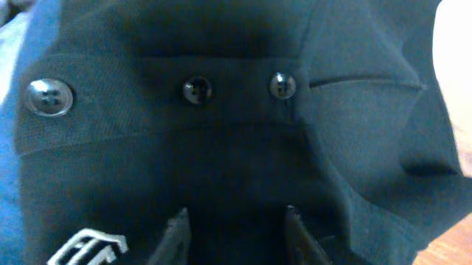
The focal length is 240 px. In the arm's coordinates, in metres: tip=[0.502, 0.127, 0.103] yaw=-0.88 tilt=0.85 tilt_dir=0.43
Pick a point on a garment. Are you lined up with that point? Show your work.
Garment: at (340, 152)
Spot straight below the gripper: (235, 217)
Error right in the image ≈ 0.051 m
Error up in the image ≈ 0.030 m
Image right, in the arm's axes = (cos(yaw), sin(yaw)) = (cos(-0.88), sin(-0.88)) = (0.637, -0.771)
Image up, in the arm's axes = (-sin(yaw), cos(yaw)) = (0.771, 0.637)
Move = error right × image right + error up × image up = 0.051 × (0.637, -0.771) + 0.030 × (0.771, 0.637) = (0.056, -0.020) m
New position = tip + move = (0.502, 0.127) + (0.056, -0.020) = (0.558, 0.107) m
Distance to move = √(0.056² + (-0.020)²) = 0.059 m
Lined up (within 0.02 m)? 0.059 ≥ 0.02, so no
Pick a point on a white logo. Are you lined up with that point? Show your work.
White logo: at (89, 239)
Spot straight below the gripper: (235, 217)
Error right in the image ≈ -0.050 m
Error up in the image ≈ -0.008 m
Image right, in the arm's axes = (cos(yaw), sin(yaw)) = (cos(-0.88), sin(-0.88)) = (0.637, -0.771)
Image up, in the arm's axes = (-sin(yaw), cos(yaw)) = (0.771, 0.637)
Move = error right × image right + error up × image up = -0.050 × (0.637, -0.771) + (-0.008) × (0.771, 0.637) = (-0.038, 0.033) m
New position = tip + move = (0.502, 0.127) + (-0.038, 0.033) = (0.464, 0.160) m
Distance to move = √((-0.038)² + 0.033²) = 0.050 m
Lined up (within 0.02 m)? 0.050 ≥ 0.02, so no
